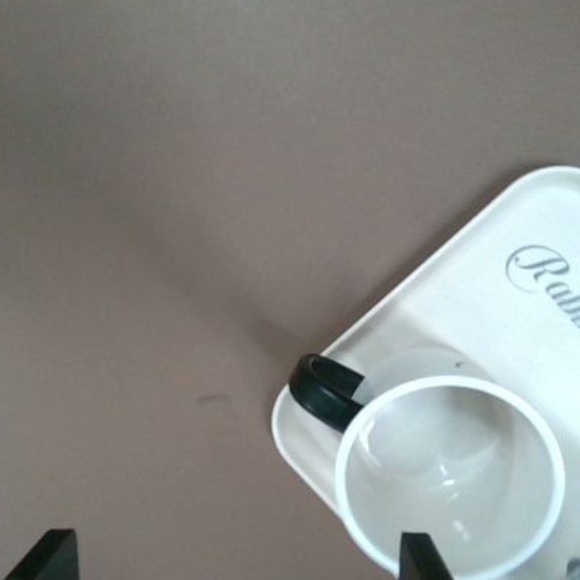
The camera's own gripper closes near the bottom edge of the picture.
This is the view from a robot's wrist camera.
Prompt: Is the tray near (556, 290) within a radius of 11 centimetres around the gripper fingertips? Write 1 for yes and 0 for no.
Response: 0

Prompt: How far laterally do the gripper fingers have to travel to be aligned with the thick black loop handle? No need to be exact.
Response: 3 centimetres to the right

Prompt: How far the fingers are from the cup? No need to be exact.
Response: about 19 centimetres

